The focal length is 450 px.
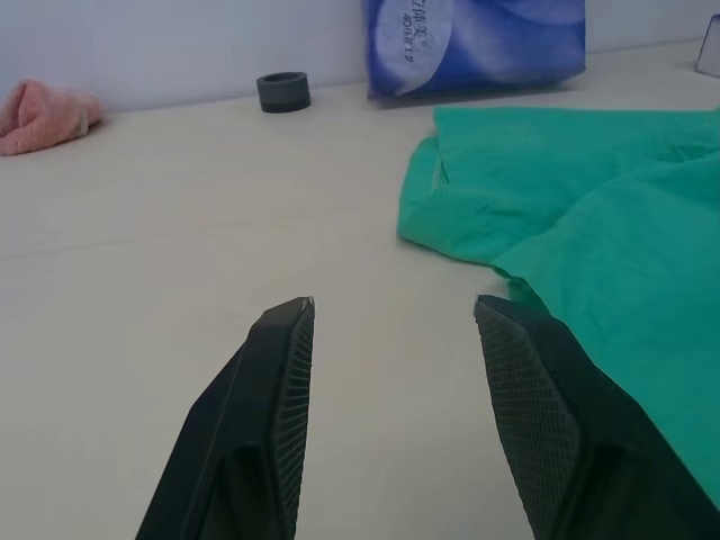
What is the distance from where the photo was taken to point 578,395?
6.3 cm

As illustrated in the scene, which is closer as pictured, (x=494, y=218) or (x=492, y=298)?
(x=492, y=298)

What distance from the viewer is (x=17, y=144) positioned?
48.0 centimetres

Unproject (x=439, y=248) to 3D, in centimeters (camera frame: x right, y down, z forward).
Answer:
(4.5, -1.4, 25.2)

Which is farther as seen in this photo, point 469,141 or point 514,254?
point 469,141

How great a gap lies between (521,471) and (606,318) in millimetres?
136

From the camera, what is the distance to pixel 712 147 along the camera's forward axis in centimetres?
28.1

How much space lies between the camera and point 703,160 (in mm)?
239

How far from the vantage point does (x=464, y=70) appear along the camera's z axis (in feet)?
1.522

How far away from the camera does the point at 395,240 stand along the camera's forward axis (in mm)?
272

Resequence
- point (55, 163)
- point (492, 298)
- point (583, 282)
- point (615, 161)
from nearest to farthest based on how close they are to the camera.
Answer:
point (492, 298) → point (583, 282) → point (615, 161) → point (55, 163)

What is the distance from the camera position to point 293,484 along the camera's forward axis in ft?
0.234

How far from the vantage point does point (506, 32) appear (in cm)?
45.5

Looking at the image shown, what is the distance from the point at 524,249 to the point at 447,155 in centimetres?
14.0

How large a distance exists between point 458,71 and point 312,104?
0.580 feet

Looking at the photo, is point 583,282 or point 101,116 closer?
point 583,282

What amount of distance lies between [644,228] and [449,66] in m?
0.316

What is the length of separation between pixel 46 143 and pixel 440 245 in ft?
1.580

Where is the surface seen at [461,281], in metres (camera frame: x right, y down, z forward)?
(0.054, 0.005, 0.235)

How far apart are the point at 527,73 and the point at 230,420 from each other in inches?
20.10

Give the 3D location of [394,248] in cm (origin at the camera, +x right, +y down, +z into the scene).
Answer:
(2.0, -1.4, 26.6)

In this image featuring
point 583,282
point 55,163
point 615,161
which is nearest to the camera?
point 583,282

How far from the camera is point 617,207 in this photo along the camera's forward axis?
0.744 feet
